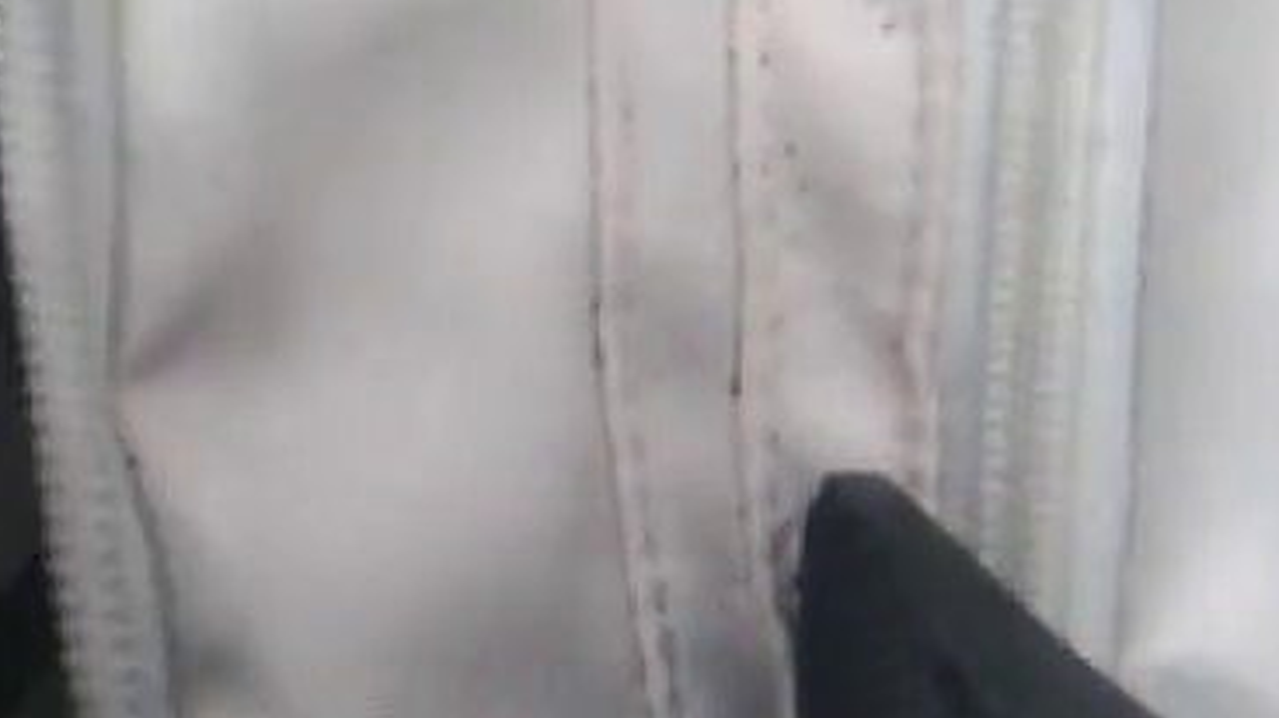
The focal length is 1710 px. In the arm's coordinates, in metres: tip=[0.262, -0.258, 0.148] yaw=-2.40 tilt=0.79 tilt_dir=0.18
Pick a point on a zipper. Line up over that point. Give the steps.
Zipper: pixel (102, 566)
Spot straight below the gripper: (496, 600)
Error right in the picture: about -0.005 m
Error up in the picture: about 0.007 m
Picture right, in the arm's axes = (cos(yaw), sin(yaw)) = (cos(-2.40), sin(-2.40)) = (-0.737, -0.675)
Picture up, in the arm's axes = (-sin(yaw), cos(yaw)) = (0.675, -0.737)
Move = error right * picture right + error up * picture up = -0.005 * (-0.737, -0.675) + 0.007 * (0.675, -0.737) = (0.008, -0.002) m
Target = tip + move = (0.262, -0.258) + (0.008, -0.002) = (0.270, -0.260) m
Length of the move = sqrt(0.008^2 + (-0.002)^2) = 0.008 m
Lined up already (within 0.02 m)? 0.008 < 0.02, so yes
